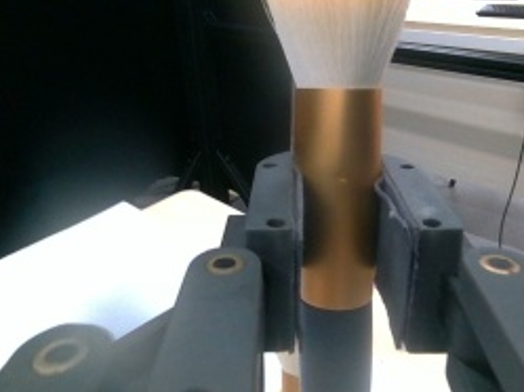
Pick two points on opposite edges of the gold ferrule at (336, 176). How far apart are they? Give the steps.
Physical span ≈ 4.4 cm
Endpoints: (336, 89), (336, 308)
Span in the image = 308 - 89 = 219 px
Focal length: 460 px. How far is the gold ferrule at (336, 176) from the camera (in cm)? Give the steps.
Depth = focal length * physical span / span in the image = 460 * 4.4 / 219 = 9.2 cm
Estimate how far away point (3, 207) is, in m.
1.23
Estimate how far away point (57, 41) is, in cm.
123.9
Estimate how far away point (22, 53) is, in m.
1.18
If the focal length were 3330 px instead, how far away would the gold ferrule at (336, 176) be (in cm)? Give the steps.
Depth = focal length * physical span / span in the image = 3330 * 4.4 / 219 = 66.9 cm
